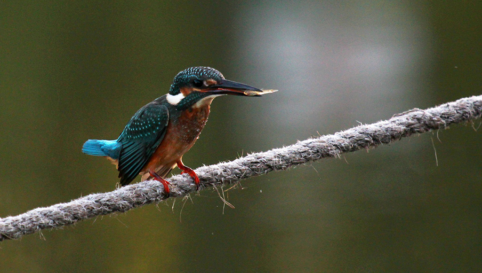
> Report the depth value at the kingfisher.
Approximately 18.3in.
